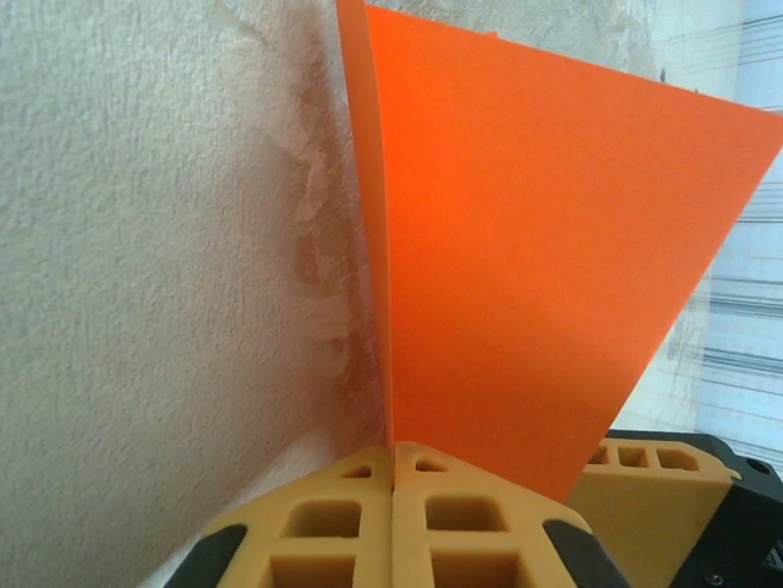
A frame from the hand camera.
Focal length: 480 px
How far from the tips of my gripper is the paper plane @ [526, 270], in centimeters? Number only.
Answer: 5.2
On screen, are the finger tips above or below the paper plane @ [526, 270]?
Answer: below
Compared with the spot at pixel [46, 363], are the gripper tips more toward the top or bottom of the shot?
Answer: bottom
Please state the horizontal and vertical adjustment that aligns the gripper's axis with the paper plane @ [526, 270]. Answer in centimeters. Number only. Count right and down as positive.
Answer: [3.1, -2.9]
